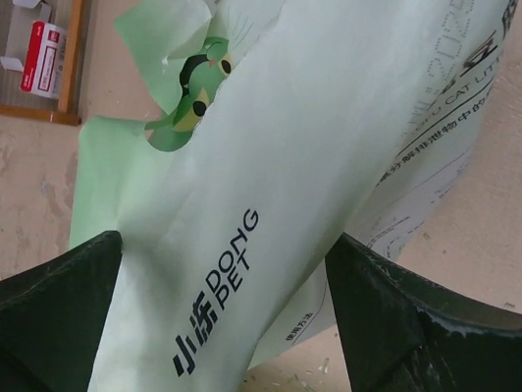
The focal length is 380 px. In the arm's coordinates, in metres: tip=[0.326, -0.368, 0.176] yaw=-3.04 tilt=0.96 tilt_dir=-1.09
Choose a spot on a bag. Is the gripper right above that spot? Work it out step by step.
Bag: pixel (339, 125)
Spot straight below the gripper: (222, 239)
Offset right in the image: about 0.052 m
Offset up in the image: about 0.037 m
Image right, in the arm's axes = (cos(yaw), sin(yaw)) = (cos(-3.04), sin(-3.04)) = (-0.995, -0.101)
Image up, in the arm's axes = (-sin(yaw), cos(yaw)) = (0.101, -0.995)
Move = offset right * image right + offset up * image up = 0.052 * (-0.995, -0.101) + 0.037 * (0.101, -0.995) = (-0.048, -0.042) m
Goal = tip + move = (0.326, -0.368) + (-0.048, -0.042) = (0.278, -0.410) m
Distance to move = sqrt((-0.048)^2 + (-0.042)^2) = 0.064 m
Lined up (within 0.02 m)? 0.064 >= 0.02, so no
